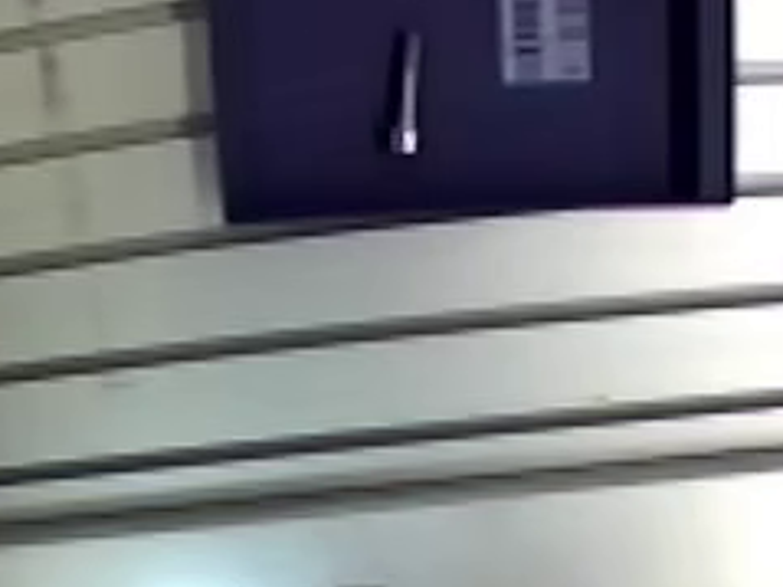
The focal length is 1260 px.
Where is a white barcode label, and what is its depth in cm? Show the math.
Location: (538, 8)
Endpoints: (499, 22), (588, 22)
Apparent size = 588 - 499 = 89 px
True size ≈ 3.6 cm
Distance = focal length * true size / apparent size = 1260 * 3.6 / 89 = 51.0 cm
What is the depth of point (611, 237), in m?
0.54
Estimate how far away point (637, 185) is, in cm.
52.0
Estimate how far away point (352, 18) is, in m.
0.49
